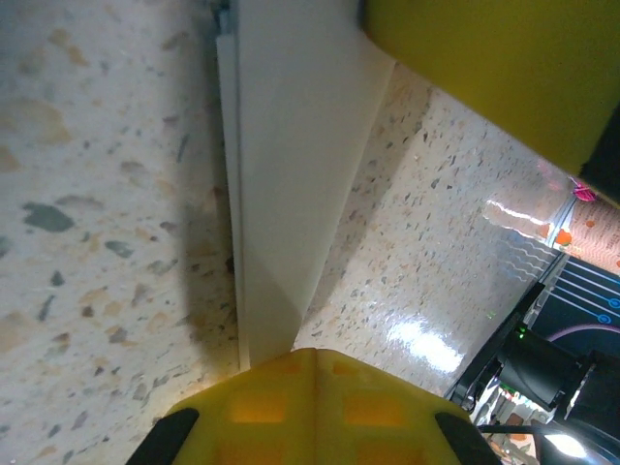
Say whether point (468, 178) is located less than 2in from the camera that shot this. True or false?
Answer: false
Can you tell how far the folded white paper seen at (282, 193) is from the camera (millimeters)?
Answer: ~65mm
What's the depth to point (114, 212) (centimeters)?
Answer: ~4.7cm
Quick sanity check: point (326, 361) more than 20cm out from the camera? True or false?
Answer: false
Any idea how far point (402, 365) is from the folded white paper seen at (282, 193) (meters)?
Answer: ~0.140m
